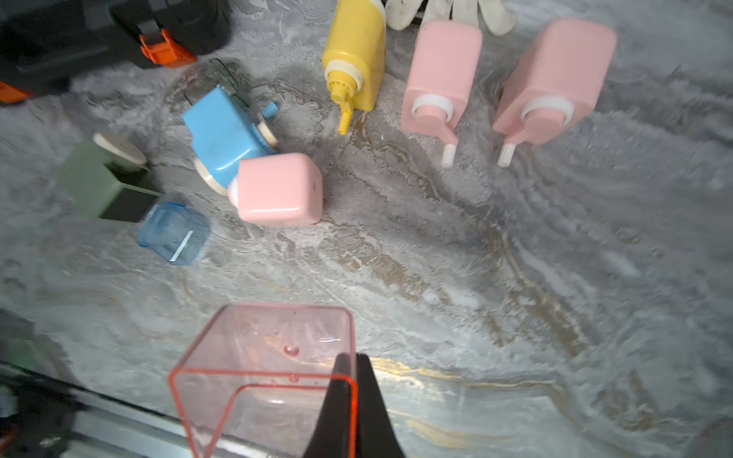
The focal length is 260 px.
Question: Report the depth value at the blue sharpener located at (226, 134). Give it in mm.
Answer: Roughly 251 mm.

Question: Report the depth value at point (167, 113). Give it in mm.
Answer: Roughly 327 mm.

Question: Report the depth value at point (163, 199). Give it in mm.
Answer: Roughly 313 mm.

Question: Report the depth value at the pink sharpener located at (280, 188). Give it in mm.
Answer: Roughly 217 mm.

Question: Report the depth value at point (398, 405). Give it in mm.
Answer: Roughly 259 mm.

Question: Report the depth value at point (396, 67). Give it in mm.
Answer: Roughly 303 mm.

